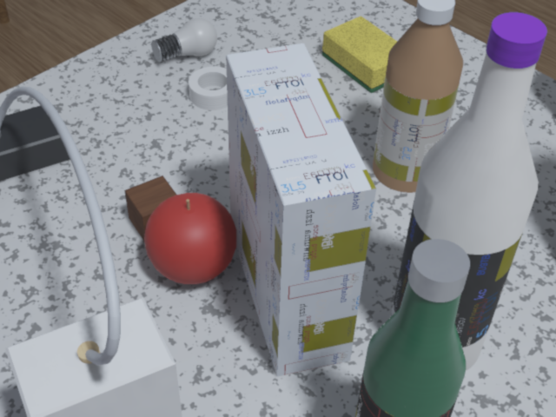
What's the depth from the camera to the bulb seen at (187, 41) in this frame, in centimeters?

91.7 centimetres

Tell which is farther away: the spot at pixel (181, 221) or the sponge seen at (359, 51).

The sponge seen at (359, 51)

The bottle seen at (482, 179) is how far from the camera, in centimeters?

51.9 centimetres

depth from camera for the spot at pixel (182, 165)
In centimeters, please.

82.3 centimetres

